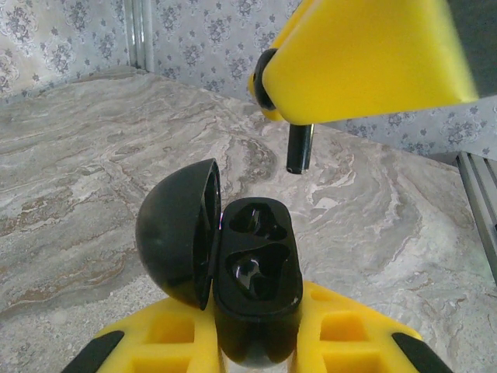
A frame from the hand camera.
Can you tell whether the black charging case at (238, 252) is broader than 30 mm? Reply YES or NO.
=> YES
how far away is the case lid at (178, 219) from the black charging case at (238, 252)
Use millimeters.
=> roughly 19 mm
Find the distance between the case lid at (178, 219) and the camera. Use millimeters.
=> roughly 62 mm
